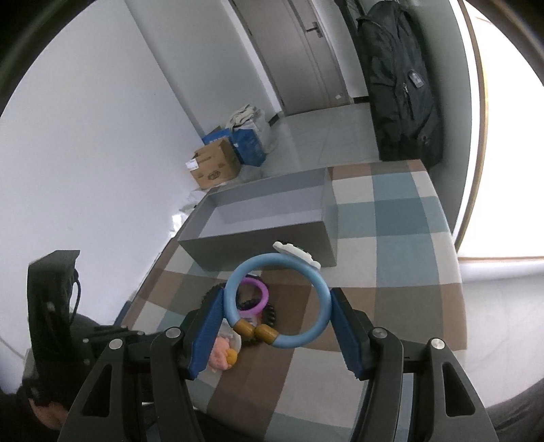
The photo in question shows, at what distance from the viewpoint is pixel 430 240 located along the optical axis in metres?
0.176

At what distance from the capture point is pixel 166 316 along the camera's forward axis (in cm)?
24.2

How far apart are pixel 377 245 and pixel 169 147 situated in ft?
4.230

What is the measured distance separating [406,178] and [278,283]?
0.230 meters

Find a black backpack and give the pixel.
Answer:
(397, 84)

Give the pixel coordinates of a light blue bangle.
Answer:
[276, 299]

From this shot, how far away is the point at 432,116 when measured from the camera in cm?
29.6

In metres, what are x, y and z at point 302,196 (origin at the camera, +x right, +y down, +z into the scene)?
(0.032, -0.051, 0.268)

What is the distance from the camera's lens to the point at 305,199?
0.269m

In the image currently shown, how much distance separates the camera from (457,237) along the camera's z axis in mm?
356

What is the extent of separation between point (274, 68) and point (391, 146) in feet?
7.489

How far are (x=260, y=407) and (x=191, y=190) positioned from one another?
4.325ft

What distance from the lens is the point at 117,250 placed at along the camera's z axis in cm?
83.4

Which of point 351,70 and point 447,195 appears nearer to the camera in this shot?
point 447,195

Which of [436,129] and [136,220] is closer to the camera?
[436,129]

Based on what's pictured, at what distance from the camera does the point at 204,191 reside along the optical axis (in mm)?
1186

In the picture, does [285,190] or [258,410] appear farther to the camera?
[285,190]

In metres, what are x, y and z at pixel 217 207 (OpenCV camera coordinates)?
(-0.094, -0.044, 0.315)

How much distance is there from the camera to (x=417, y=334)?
0.417 feet
